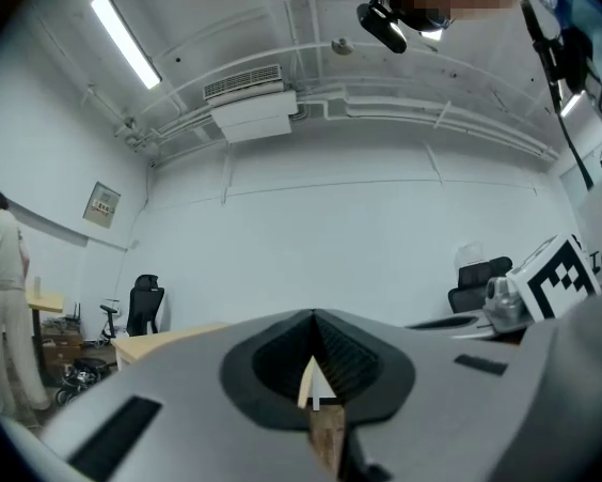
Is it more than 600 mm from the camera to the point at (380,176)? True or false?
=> True.
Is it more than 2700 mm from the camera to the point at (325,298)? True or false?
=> False.
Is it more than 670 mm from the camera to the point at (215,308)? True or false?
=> True.
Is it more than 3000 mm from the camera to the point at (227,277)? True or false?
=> False.
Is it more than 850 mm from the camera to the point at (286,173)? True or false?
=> True.
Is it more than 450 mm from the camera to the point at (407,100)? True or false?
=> True.
